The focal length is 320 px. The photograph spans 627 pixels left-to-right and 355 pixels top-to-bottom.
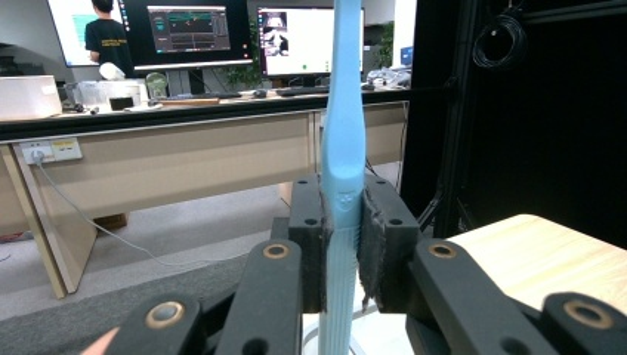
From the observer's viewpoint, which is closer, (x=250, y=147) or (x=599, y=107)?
(x=599, y=107)

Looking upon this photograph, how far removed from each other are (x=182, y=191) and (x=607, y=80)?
1530 mm

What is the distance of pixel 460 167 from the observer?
133.8cm

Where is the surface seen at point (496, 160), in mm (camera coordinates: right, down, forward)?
(703, -62, 1217)

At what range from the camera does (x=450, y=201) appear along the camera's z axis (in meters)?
1.393

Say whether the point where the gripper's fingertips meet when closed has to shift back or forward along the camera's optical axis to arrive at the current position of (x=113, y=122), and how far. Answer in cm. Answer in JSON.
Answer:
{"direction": "forward", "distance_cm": 69.1}

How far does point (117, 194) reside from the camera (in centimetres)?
131.7

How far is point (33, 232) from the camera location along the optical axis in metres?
1.177

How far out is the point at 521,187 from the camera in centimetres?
113.8

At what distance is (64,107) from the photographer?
4.398 feet

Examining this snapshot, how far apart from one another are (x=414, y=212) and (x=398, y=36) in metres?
1.539

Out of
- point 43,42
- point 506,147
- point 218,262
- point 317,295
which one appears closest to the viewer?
point 317,295

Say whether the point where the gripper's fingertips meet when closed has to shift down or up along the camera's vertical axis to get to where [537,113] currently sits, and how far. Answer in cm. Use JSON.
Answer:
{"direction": "up", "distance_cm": 21.6}

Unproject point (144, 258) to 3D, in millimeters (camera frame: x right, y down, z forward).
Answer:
(-833, 404, 1580)

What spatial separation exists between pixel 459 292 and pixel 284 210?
78.42 inches

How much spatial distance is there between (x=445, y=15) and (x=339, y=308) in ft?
4.491

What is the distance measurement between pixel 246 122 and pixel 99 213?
28.24 inches

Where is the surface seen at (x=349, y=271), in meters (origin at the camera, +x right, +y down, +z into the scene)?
(0.011, 0.029, 0.097)

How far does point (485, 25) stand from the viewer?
1142 mm

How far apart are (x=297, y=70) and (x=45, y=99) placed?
1096mm

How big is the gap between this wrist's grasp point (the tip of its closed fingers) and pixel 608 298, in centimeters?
45.2

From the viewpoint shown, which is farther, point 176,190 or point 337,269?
point 176,190

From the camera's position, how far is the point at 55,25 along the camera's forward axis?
3.067 meters

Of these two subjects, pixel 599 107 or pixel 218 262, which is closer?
pixel 599 107

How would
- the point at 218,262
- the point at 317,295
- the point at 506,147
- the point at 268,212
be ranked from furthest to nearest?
the point at 268,212 > the point at 218,262 > the point at 506,147 > the point at 317,295

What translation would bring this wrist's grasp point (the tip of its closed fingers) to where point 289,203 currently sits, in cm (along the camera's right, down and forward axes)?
(-15.7, 16.3, 193.4)

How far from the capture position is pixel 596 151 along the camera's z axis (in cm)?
90.6
